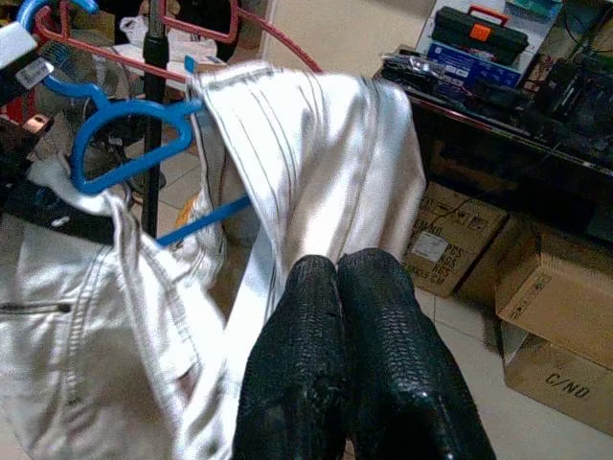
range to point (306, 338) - 62 millimeters
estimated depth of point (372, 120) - 313 millimeters
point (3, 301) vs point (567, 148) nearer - point (3, 301)
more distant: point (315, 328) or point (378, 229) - point (378, 229)
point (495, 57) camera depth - 1080 millimeters
